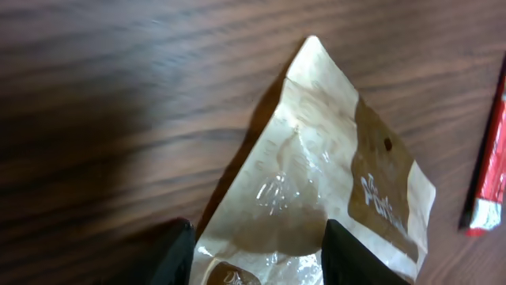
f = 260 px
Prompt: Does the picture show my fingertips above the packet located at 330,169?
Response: no

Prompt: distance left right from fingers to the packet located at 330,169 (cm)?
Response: right: 3.3 cm

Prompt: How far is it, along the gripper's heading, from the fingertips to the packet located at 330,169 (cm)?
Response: ~1.9 cm

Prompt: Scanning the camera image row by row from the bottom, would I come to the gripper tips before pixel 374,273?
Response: no

